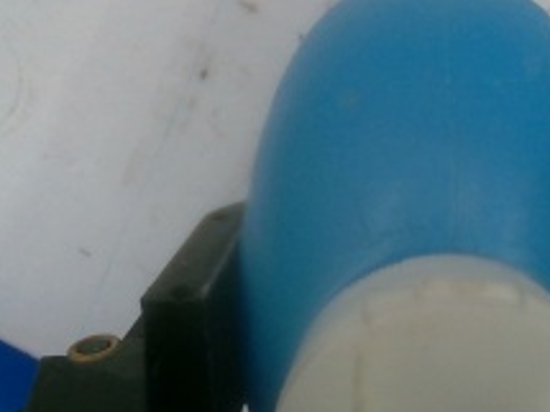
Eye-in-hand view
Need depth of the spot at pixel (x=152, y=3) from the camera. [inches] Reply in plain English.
The camera sees the spot at pixel (x=152, y=3) at a depth of 9.0 in.
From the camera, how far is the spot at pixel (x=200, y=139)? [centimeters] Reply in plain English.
The spot at pixel (x=200, y=139) is at a depth of 23.5 cm.
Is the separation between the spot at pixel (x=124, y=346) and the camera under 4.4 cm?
no
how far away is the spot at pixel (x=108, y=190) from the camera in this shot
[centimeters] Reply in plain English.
Relative to the camera, the spot at pixel (x=108, y=190) sits at a depth of 24.8 cm.
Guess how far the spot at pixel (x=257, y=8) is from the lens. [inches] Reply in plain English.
The distance between the lens and the spot at pixel (x=257, y=8) is 8.7 in.
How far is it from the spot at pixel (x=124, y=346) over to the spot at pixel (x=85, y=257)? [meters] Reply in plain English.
As the crow flies, the spot at pixel (x=124, y=346) to the spot at pixel (x=85, y=257) is 0.192 m.
